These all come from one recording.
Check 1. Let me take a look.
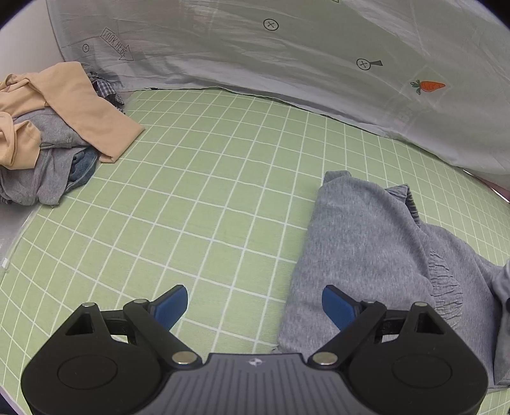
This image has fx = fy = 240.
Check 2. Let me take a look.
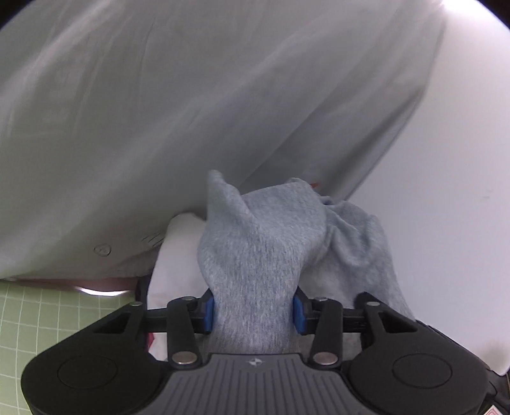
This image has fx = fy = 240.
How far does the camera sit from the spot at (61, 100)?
15.1 cm.
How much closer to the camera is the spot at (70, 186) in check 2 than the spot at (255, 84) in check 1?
21.1 cm.
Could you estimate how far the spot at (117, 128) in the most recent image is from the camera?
19.8 cm.
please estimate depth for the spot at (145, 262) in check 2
39.9 cm.
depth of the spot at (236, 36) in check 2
16.8 cm.
